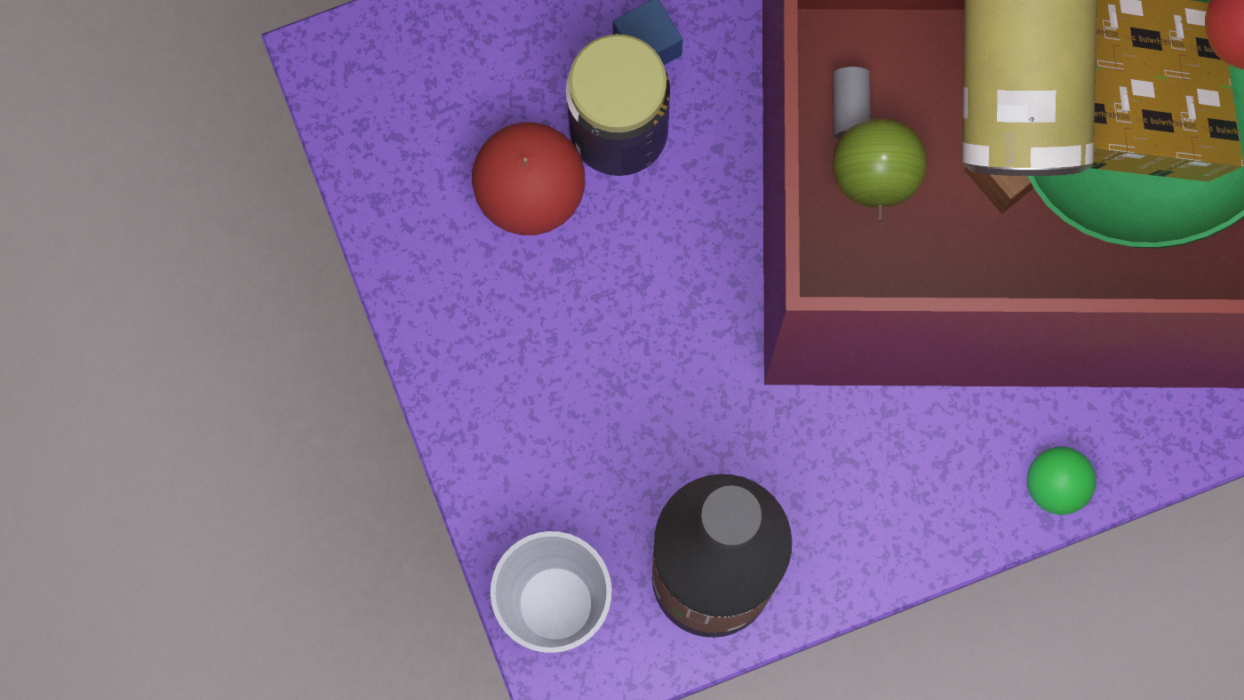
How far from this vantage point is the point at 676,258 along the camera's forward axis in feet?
4.828

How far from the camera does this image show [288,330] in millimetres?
2139

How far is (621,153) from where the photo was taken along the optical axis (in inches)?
56.16

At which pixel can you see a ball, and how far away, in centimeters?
(1061,481), 139.8 centimeters

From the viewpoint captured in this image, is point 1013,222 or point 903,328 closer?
point 903,328

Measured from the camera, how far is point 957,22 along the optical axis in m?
1.499

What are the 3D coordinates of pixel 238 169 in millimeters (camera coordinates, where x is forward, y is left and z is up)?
(2171, 366, 173)

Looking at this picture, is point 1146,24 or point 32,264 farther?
point 32,264

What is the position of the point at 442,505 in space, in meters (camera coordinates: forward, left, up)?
(1.440, 0.113, -0.099)

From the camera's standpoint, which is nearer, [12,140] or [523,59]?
[523,59]

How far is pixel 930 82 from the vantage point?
149.1 cm

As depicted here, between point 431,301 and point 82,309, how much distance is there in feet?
2.558

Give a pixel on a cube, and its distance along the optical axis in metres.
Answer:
(651,29), 1.468 metres

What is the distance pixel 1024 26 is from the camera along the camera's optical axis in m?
1.251

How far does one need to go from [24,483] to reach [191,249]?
0.880ft

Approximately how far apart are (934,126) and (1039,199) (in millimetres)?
83

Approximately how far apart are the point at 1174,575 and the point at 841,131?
803 mm

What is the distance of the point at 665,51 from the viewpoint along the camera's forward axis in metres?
1.473

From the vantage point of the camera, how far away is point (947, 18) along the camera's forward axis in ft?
4.921
